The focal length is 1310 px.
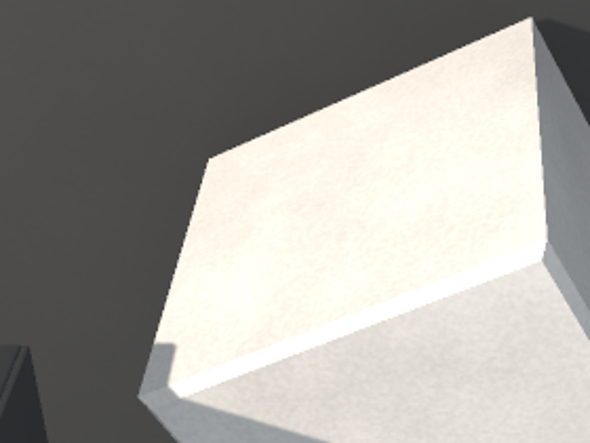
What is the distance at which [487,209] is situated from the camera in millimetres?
158

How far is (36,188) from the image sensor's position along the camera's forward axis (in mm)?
221

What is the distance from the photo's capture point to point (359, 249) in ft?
0.548

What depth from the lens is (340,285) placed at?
0.163 meters

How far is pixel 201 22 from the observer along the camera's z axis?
7.83 inches

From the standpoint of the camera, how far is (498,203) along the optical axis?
0.518 ft
